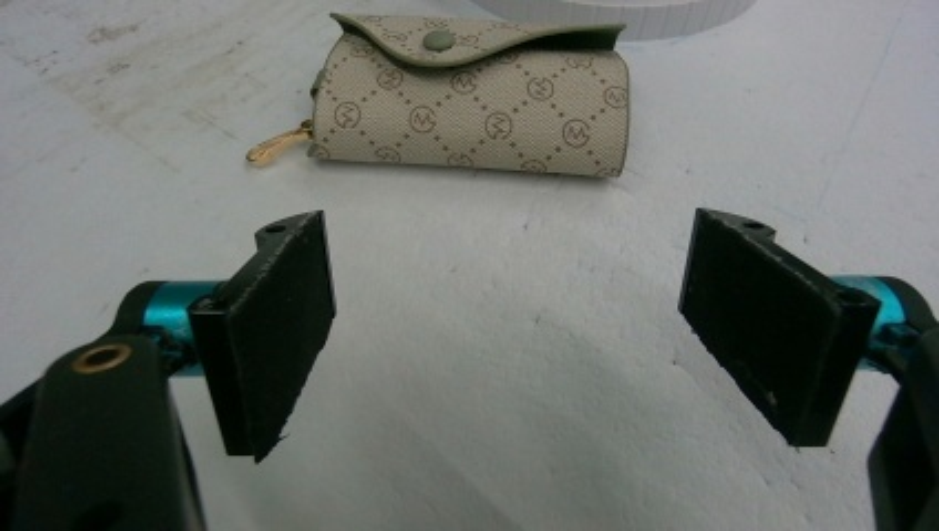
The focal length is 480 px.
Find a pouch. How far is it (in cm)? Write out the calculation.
Location: (494, 94)
Opposite edges: (313, 90), (627, 100)
Size in pixels = sqrt((627 - 313)^2 + (100 - 90)^2) = 314 px
Real size ≈ 10.0 cm
Distance from the camera = focal length * real size / size in pixels = 480 * 10.0 / 314 = 15.3 cm
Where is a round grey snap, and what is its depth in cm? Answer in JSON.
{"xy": [439, 38], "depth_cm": 15.2}
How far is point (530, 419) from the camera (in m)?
0.118
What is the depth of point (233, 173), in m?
0.167
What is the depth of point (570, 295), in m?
0.138
